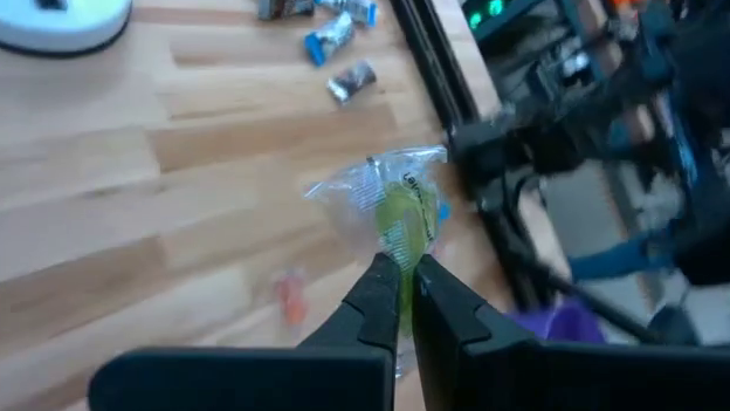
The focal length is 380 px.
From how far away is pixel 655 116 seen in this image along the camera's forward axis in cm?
32.3

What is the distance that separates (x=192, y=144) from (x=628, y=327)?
51.4 cm

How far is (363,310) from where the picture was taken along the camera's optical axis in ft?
0.23

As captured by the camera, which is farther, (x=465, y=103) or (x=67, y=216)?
(x=465, y=103)

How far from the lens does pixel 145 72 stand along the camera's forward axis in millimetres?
318

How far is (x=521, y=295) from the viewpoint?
21.10 inches

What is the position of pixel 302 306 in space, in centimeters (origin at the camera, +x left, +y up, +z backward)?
(5.7, -9.2, -34.6)

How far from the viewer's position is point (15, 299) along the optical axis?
23.4 centimetres

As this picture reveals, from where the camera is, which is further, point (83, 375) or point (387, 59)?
point (387, 59)

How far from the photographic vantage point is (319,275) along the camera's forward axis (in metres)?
0.37

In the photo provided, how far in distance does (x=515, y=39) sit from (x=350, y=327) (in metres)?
2.37

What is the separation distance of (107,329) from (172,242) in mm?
72

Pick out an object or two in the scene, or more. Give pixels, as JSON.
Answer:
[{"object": "green candy", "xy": [400, 217]}]

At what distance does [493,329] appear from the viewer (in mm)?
64

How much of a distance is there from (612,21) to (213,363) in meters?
1.65

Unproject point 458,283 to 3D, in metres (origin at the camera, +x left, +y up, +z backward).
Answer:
(-0.021, -0.017, -0.084)

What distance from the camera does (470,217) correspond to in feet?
1.75

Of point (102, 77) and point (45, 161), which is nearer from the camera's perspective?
point (45, 161)
